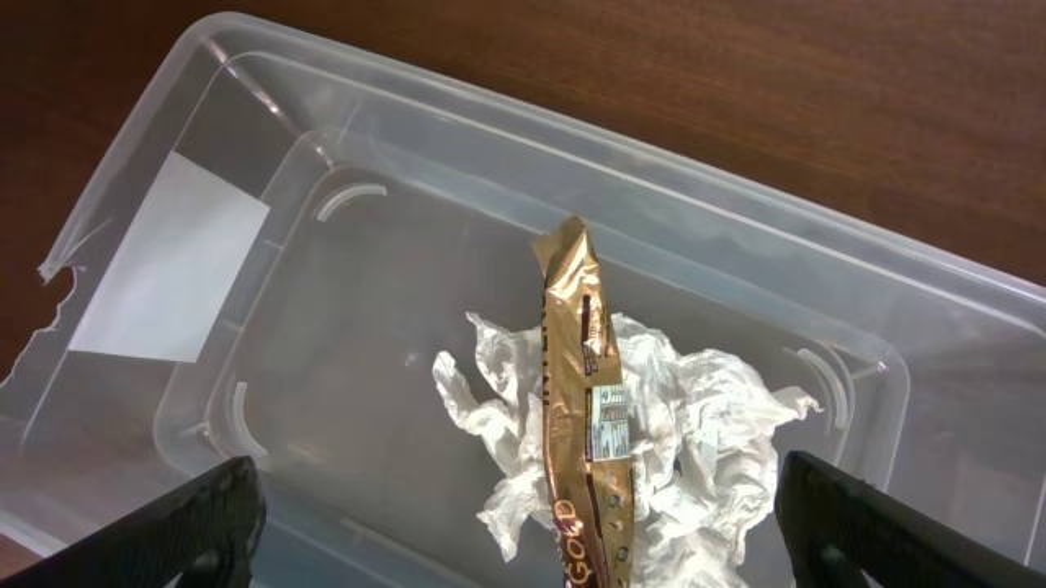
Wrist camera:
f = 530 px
Based on the photo, the length of the white label near (157, 301) is estimated at 3.2 in.
Measured point to point, the white label near (157, 301) and the brown-and-gold wrapper near (582, 394) are 7.0 in apart.
